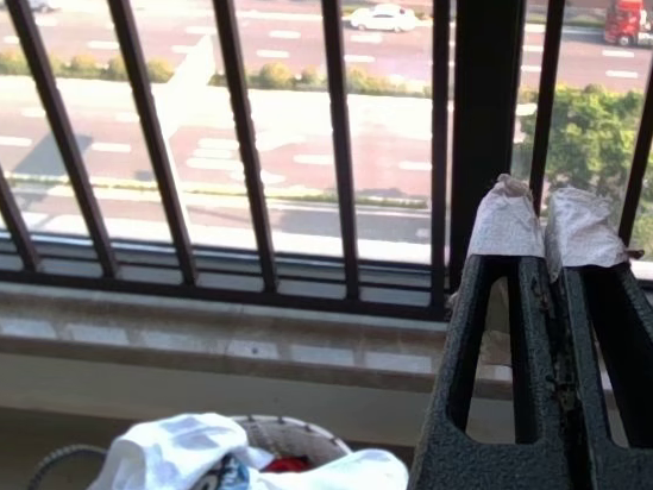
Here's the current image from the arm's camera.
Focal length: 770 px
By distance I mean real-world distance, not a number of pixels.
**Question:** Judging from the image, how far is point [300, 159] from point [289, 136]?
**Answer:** 39 millimetres

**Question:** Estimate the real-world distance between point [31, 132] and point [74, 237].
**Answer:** 201 millimetres

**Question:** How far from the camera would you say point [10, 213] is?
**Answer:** 1218 millimetres

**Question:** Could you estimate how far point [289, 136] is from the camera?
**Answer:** 1055 millimetres

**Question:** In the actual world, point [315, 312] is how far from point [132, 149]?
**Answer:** 343 millimetres

